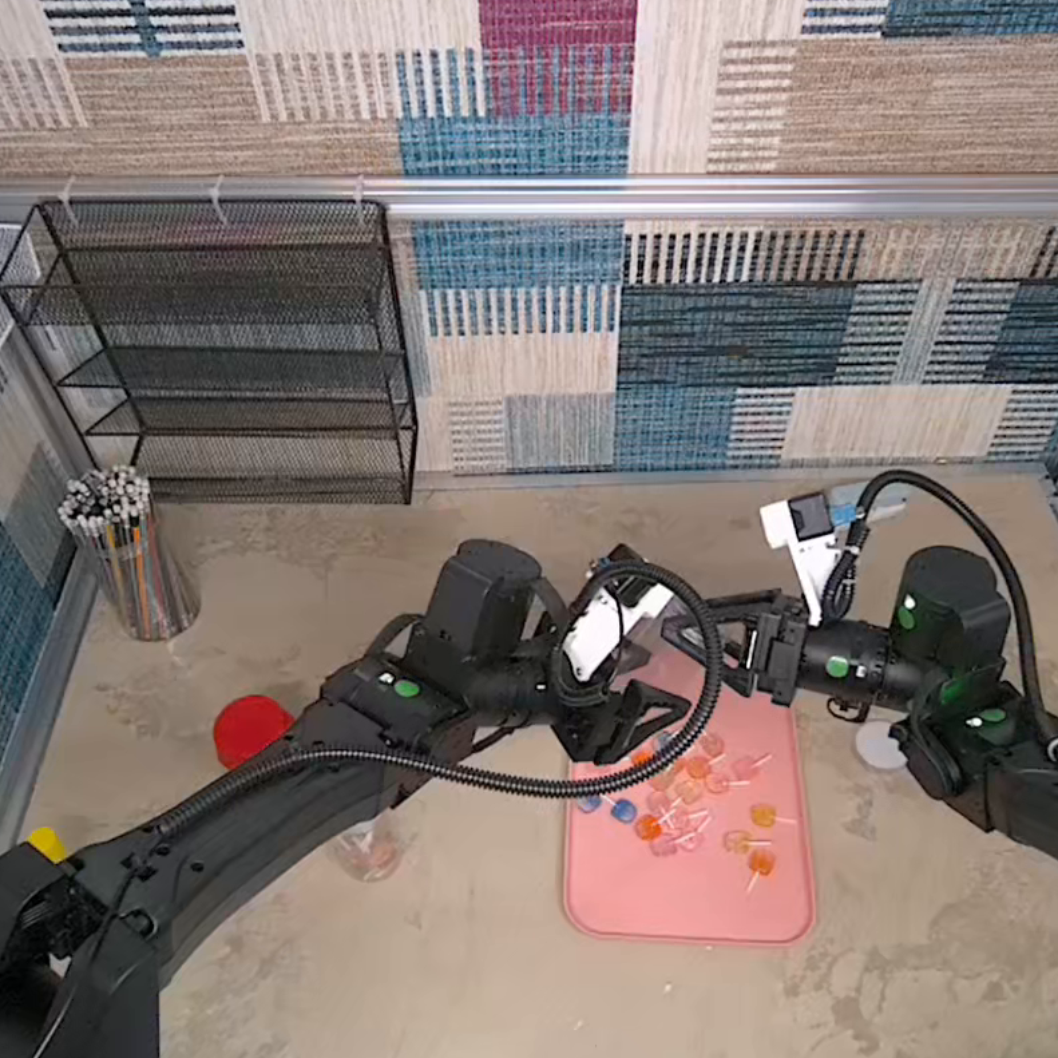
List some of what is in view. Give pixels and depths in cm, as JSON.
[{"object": "cup of coloured pencils", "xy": [115, 507], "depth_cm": 95.9}, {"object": "black wire shelf rack", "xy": [220, 351], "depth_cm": 112.5}]
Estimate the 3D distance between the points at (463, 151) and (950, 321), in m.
0.561
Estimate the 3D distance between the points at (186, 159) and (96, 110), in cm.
8.2
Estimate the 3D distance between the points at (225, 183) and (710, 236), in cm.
47.4
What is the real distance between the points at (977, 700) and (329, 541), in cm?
74.7
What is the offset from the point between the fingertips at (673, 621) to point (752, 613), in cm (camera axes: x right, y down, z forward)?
4.7, -0.8, -6.5
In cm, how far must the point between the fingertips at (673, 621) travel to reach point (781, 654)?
10.0
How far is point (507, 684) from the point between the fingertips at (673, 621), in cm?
15.6
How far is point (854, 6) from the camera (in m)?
0.850
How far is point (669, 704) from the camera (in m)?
0.738
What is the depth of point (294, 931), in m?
0.891
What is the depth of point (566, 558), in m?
1.158
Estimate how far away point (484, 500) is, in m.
1.219
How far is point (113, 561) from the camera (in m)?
0.991
